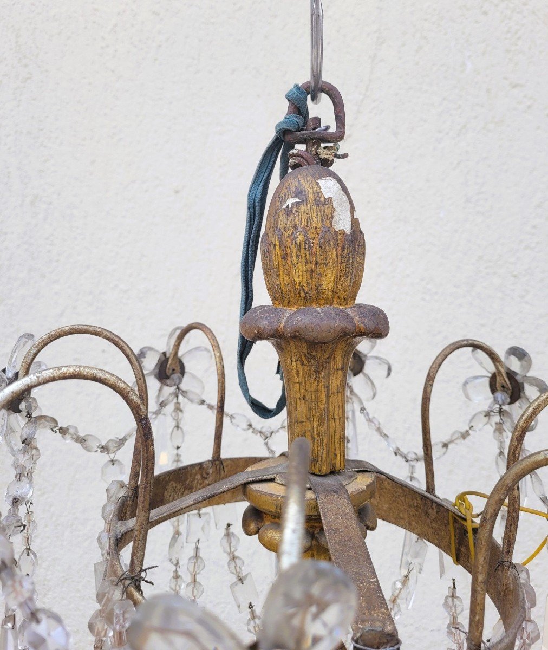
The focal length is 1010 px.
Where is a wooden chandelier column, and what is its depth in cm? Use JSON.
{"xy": [315, 305], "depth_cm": 67.2}
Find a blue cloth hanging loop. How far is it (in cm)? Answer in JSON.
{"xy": [255, 234], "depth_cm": 74.8}
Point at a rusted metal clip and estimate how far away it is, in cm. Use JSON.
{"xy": [314, 130], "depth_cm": 71.2}
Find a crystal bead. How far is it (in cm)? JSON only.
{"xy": [18, 353], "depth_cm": 72.3}
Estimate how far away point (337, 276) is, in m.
0.670
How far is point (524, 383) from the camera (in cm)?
80.9
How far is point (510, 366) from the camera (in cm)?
81.5
